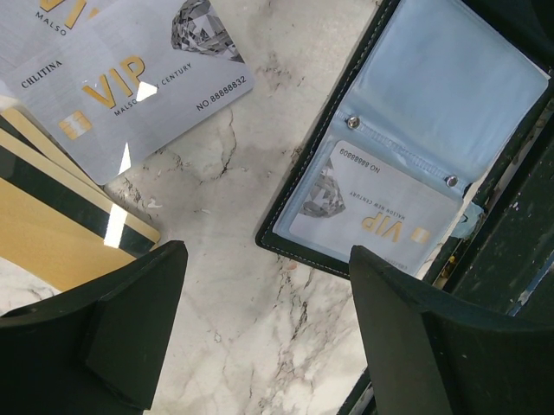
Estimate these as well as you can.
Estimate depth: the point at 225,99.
It's roughly 15.1 cm from the lens.
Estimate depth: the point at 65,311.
It's roughly 7.3 cm from the lens.
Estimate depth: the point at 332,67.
It's roughly 16.0 cm from the lens.
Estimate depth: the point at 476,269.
It's roughly 23.3 cm from the lens.
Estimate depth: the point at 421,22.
It's roughly 15.4 cm from the lens.
